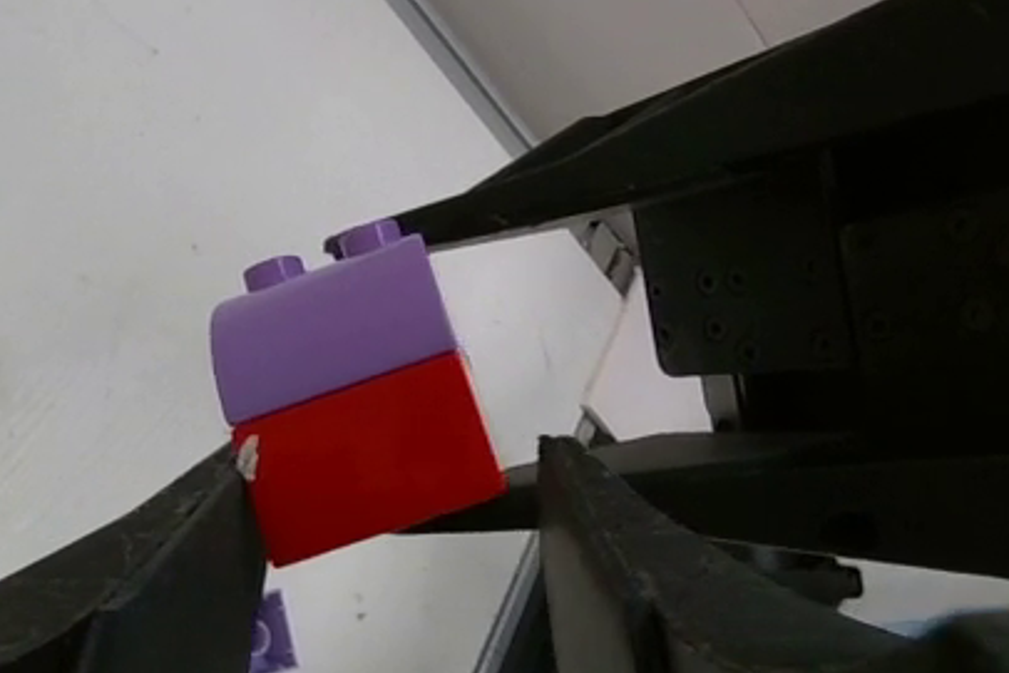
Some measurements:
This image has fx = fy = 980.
Planning a pinch grasp on the purple brick at column 316, row 334: how wide is it?
1.7 centimeters.
What's the span of the purple brick at column 316, row 334 along its longest direction?
3.3 centimeters.
In this picture, how far from the camera is the red lego?
13.7 centimeters.
distance from camera to the purple brick at column 316, row 334?
13.7 centimeters.
